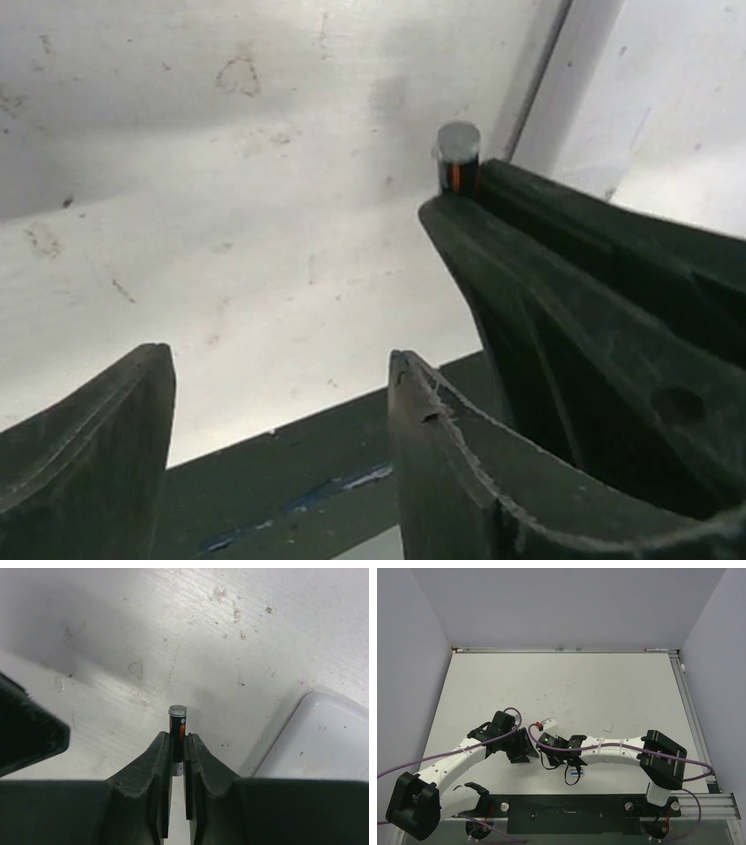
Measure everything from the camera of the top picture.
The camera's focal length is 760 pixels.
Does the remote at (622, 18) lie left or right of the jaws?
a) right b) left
a
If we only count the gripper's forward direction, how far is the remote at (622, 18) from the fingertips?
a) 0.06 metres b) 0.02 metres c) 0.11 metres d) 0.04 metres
c
